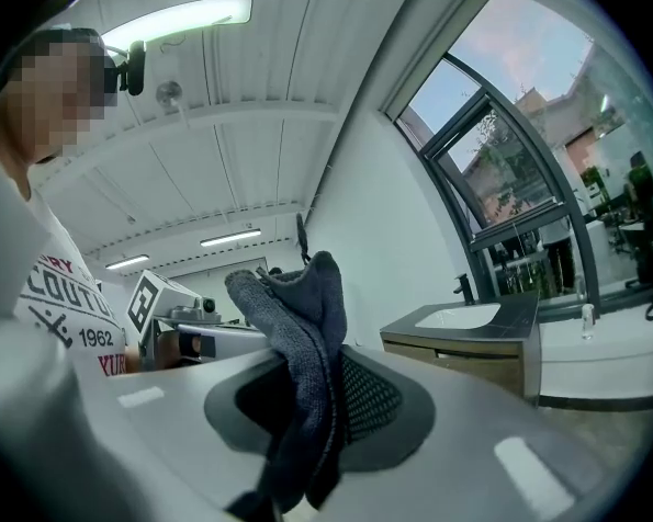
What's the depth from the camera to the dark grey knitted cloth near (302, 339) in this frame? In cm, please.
8 centimeters.
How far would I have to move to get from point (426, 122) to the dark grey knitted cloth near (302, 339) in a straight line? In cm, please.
193 centimeters.
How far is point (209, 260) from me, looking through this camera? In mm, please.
4028 millimeters.
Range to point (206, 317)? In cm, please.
17 centimeters.
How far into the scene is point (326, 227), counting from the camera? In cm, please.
294 centimeters.
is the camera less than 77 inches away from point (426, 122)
Yes.
